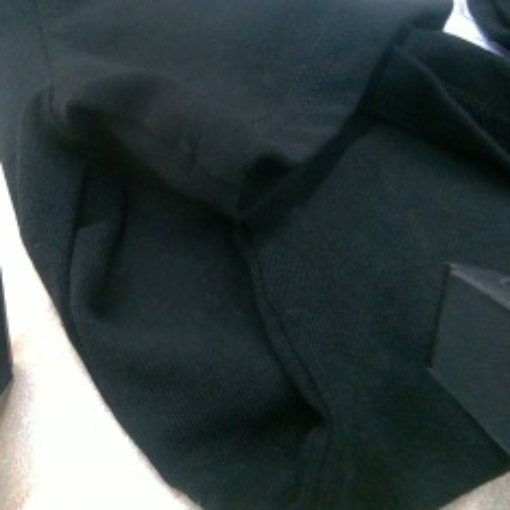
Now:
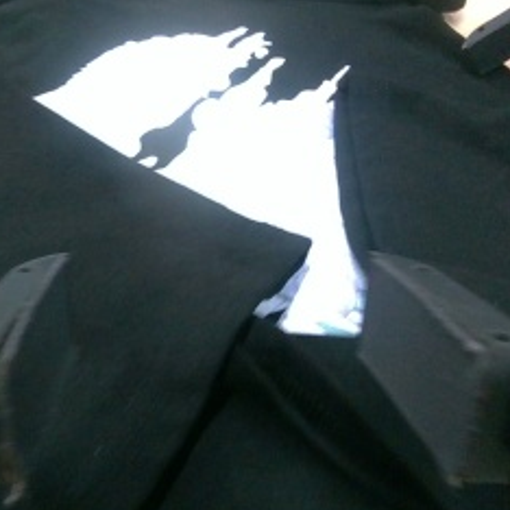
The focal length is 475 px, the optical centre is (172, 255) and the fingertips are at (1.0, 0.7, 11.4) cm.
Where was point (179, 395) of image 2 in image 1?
[336, 89]
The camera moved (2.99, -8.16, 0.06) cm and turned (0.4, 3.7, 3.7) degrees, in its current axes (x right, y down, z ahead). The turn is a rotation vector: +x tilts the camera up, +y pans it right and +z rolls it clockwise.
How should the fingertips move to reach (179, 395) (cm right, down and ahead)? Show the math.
Match in image 1: (336, 89)
Lens distortion: small
Without the rotation = (336, 89) rotated by (-0.4, -3.7, -3.7) degrees = (291, 87)
Parallax in y = 87 - 395 = -308 px
Pixels from centre = 87 - 255 = -168 px
Depth = (focal length · move down - pixels from centre · move ahead) / parallax = (475 · (-8.16) - (-168) · 0.06) / (-308) = (-3876 - (-10.08)) / (-308) = -3865.92 / (-308) = 12.6 cm
Right of the camera = (x - centre x) · depth / focal length = (179 - 172) · 12.6 / 475 = 0.2 cm
Down from the camera = (y - centre y) · depth / focal length = (395 - 255) · 12.6 / 475 = 3.7 cm
Offset = (right, down, depth) - fingertips = (0.2, 3.7, 12.6) - (1.0, 0.7, 11.4) = (-0.8, 3.0, 1.2) cm
Between the fingers? no
